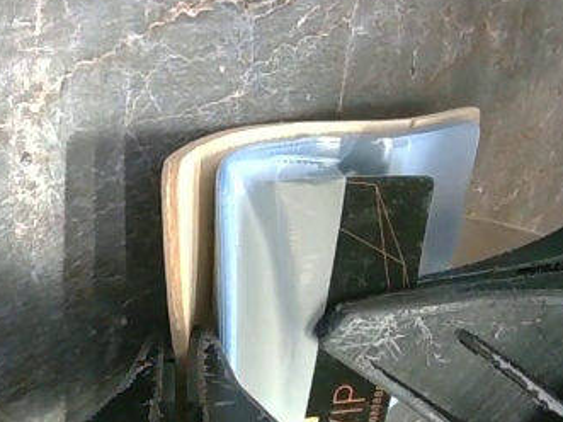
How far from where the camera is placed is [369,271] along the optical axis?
0.179 metres

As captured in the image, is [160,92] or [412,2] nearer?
[160,92]

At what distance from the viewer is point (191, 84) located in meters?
0.135

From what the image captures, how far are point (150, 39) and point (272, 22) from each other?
0.125 ft

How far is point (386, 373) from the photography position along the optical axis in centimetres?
18.0

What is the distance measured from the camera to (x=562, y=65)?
35.7 cm

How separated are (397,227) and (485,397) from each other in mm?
55

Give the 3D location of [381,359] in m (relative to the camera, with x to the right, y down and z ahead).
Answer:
(0.026, 0.039, 0.178)

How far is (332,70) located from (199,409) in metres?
0.107

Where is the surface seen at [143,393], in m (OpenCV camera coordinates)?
(-0.022, 0.029, 0.102)

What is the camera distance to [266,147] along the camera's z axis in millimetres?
149

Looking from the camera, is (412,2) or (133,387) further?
(412,2)

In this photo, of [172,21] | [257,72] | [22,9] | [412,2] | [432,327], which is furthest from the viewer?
[412,2]

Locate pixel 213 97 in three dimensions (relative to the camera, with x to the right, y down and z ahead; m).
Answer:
(-0.015, -0.024, 0.142)

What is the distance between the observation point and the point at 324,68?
0.573 ft

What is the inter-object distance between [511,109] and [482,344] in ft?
0.520

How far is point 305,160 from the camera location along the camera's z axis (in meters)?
0.159

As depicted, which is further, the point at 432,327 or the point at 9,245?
the point at 432,327

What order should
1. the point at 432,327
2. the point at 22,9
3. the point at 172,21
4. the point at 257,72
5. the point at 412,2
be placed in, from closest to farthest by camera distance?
the point at 22,9 → the point at 172,21 → the point at 257,72 → the point at 432,327 → the point at 412,2

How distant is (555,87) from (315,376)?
9.41 inches

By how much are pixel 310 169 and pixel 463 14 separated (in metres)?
0.110

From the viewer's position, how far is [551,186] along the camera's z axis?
41.6 centimetres

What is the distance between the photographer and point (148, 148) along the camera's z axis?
0.130m
